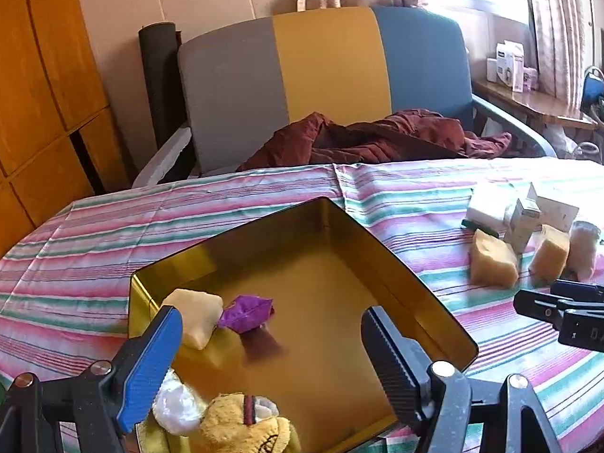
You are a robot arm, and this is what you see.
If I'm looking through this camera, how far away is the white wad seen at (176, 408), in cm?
About 19.7 cm.

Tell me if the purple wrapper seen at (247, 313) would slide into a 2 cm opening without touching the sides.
Nope.

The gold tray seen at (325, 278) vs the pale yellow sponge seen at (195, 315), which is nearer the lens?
The pale yellow sponge.

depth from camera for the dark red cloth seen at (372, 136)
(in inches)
About 24.8 in.

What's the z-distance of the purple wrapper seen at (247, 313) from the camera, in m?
About 0.269 m.

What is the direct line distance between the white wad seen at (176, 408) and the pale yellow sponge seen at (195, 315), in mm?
About 104 mm.

